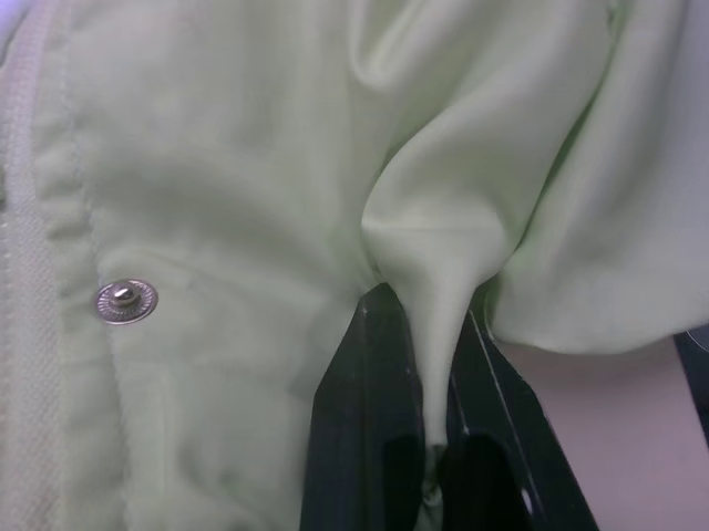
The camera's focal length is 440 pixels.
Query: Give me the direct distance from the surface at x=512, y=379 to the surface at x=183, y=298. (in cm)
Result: 5.6
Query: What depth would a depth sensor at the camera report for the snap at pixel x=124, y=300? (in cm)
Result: 7.4
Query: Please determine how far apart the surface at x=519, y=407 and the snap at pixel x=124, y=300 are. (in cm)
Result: 6.5
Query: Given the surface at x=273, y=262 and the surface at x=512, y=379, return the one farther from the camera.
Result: surface at x=273, y=262
